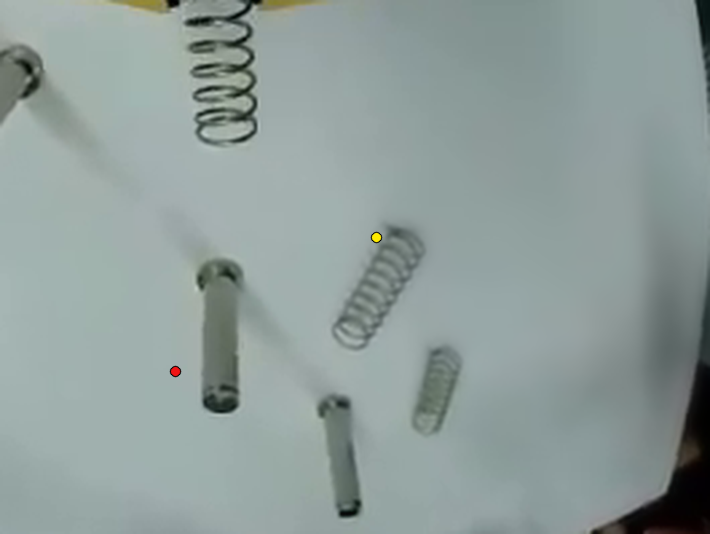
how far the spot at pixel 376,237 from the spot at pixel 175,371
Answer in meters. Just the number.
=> 0.108
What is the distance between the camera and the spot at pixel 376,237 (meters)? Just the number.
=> 0.210
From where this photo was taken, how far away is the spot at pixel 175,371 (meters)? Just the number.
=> 0.240
